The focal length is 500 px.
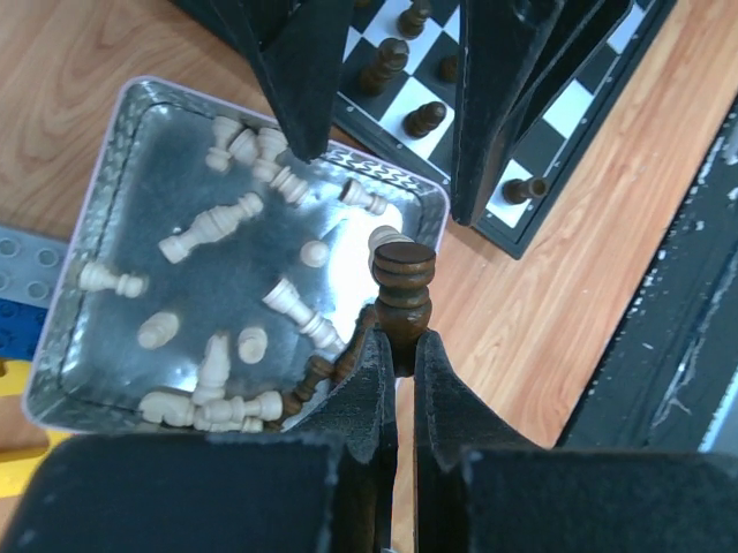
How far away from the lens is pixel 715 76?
0.367 metres

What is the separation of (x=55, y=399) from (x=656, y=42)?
1.485 feet

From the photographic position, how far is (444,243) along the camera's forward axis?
328mm

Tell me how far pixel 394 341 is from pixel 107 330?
8.46 inches

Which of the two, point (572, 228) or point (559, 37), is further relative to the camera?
point (572, 228)

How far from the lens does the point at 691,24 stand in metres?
0.360

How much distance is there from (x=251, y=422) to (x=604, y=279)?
0.861ft

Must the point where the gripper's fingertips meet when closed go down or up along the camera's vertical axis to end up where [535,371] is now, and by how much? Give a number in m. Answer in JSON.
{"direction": "down", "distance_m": 0.049}

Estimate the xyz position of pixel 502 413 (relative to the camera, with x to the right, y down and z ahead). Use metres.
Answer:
(0.094, 0.096, 0.344)

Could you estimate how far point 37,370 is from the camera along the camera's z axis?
24.0cm

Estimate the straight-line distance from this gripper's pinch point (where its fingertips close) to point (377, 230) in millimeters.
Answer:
170

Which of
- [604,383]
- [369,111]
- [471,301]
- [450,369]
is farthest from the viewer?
[604,383]

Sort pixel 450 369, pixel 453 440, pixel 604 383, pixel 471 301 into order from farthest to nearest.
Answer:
pixel 604 383 > pixel 471 301 > pixel 450 369 > pixel 453 440

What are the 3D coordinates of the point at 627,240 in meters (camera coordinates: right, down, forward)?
(0.194, -0.027, 0.358)

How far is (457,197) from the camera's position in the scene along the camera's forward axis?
14.4cm

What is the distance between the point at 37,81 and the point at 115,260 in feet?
0.331

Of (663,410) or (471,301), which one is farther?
(663,410)

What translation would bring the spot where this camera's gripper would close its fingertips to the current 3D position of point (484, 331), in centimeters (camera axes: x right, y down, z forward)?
(6.8, 1.9, 18.8)

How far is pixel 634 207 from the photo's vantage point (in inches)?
14.08

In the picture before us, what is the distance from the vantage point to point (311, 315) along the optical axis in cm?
29.6

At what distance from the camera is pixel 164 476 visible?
34 millimetres

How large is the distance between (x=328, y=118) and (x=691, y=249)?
0.333m

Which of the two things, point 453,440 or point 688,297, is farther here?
point 688,297

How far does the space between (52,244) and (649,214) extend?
0.381m

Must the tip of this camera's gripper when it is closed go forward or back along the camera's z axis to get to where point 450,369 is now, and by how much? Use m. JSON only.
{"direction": "back", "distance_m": 0.039}

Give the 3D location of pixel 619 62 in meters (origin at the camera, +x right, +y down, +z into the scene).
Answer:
(0.171, -0.146, 0.326)

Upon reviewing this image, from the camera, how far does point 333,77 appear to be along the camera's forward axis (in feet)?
0.555
